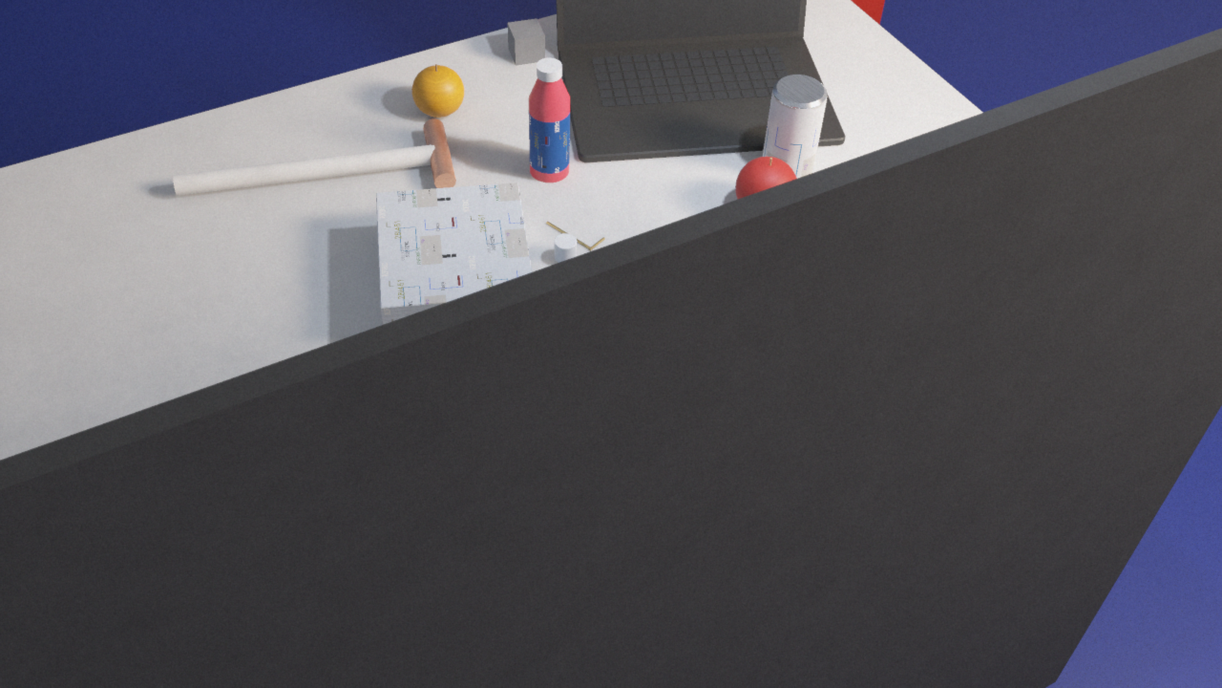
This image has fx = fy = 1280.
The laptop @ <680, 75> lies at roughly 1.74 m from the camera.
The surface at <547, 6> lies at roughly 3.31 m from the camera.
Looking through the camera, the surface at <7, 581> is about 0.71 m away.
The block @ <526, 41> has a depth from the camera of 1.74 m.
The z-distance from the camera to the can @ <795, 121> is 1.54 m.
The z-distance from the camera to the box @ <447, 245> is 1.43 m.
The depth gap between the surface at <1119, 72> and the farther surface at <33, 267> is 0.52 m.
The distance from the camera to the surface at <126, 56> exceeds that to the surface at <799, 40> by 1.30 m.
